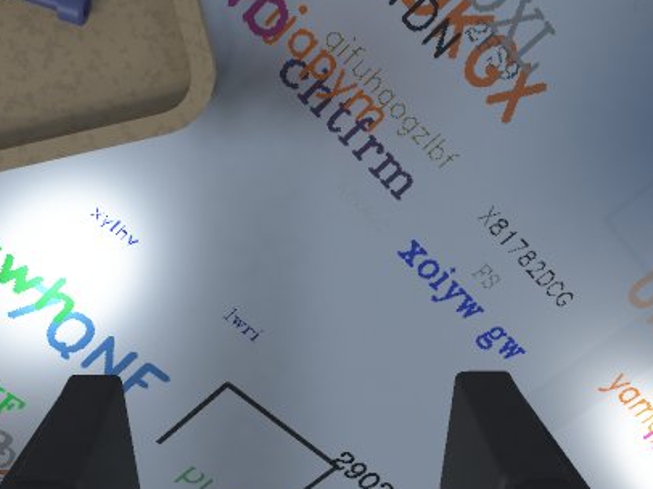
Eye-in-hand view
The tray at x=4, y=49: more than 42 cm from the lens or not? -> no
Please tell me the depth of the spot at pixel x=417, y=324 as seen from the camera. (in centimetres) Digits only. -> 24.6
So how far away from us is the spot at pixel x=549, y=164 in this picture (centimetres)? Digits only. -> 22.1
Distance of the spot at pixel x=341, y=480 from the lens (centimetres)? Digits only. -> 28.1
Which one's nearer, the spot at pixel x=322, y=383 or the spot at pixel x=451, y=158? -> spot at pixel x=451, y=158
